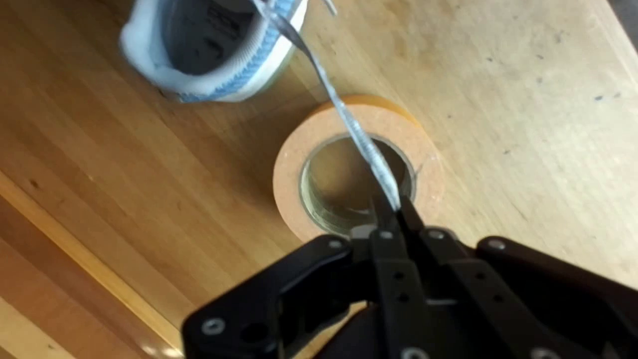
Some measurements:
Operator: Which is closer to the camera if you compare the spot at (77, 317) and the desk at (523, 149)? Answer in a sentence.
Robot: Of the spot at (77, 317) and the desk at (523, 149), the shallower in depth is the desk at (523, 149).
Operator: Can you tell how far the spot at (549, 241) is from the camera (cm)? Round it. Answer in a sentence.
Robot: The z-distance from the camera to the spot at (549, 241) is 30 centimetres.
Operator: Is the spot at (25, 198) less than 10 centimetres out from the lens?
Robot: no
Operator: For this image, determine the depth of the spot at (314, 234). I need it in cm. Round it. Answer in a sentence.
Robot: Looking through the camera, the spot at (314, 234) is about 27 centimetres away.
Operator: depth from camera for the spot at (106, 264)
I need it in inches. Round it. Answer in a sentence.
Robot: The distance from the camera to the spot at (106, 264) is 15 inches.
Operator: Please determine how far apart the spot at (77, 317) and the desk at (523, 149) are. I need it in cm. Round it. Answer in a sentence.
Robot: Between the spot at (77, 317) and the desk at (523, 149), the distance is 44 centimetres.
